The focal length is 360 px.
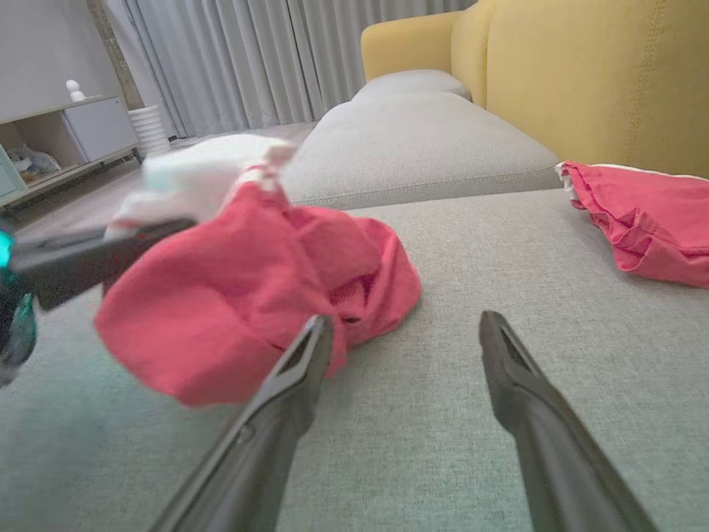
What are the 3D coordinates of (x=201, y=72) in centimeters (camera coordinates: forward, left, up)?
(367.1, 139.6, 178.9)

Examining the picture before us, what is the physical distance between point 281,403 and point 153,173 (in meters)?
0.182

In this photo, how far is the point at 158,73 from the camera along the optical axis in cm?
373.3

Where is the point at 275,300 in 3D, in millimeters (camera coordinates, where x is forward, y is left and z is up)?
(173, 36, -16)

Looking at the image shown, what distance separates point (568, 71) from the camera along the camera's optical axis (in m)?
0.647

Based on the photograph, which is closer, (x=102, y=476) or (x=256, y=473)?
(x=256, y=473)

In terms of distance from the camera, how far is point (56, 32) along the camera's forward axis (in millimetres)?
2797

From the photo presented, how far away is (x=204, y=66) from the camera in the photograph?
3643mm

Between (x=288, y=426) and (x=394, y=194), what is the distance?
0.561 metres

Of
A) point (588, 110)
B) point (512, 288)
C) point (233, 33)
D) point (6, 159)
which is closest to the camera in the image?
point (512, 288)

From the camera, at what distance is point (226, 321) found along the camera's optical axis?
164 mm

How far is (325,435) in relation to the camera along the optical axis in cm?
17.4

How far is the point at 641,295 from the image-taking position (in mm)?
210

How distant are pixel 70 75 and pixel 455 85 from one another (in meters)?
2.795

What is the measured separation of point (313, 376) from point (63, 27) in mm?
3847

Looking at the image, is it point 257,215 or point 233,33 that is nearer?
point 257,215

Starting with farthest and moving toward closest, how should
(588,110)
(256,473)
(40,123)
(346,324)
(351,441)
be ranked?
(40,123) → (588,110) → (346,324) → (351,441) → (256,473)

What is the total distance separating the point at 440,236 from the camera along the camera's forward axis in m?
0.323

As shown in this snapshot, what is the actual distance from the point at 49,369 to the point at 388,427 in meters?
0.239

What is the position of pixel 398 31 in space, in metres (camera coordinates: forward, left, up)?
(2.525, -0.300, 1.572)

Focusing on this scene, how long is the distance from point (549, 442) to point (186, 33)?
4328mm

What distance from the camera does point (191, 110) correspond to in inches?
151.50

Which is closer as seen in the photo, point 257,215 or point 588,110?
point 257,215
